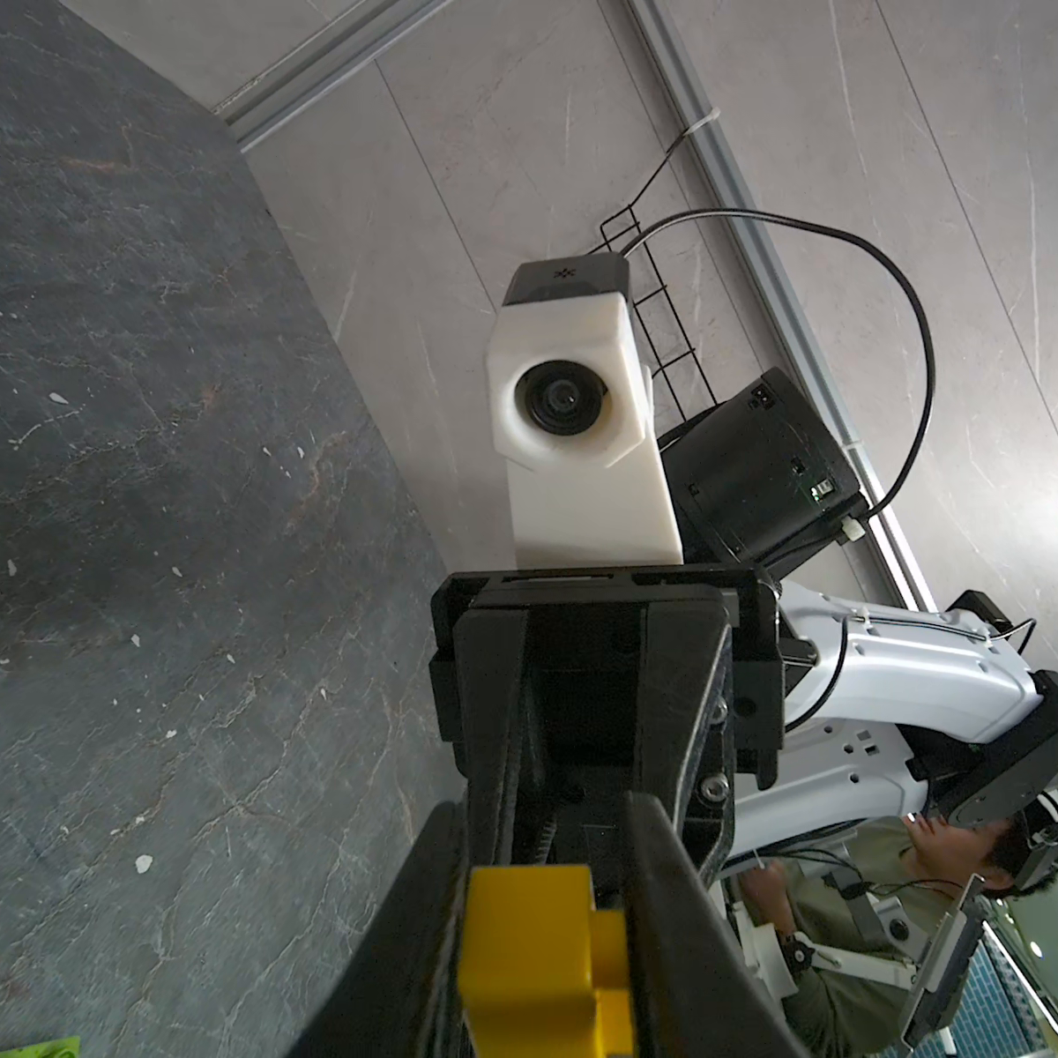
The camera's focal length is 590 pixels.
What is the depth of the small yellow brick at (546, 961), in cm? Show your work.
Real size ≈ 2.0 cm
Edge pixels: (460, 963), (627, 960)
Size in pixels = √((627 − 460)² + (963 − 960)²) = 167 px
Distance = focal length × real size / size in pixels = 590 × 2.0 / 167 = 7.1 cm
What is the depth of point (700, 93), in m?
0.65
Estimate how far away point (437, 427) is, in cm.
73.8
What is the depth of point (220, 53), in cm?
65.1
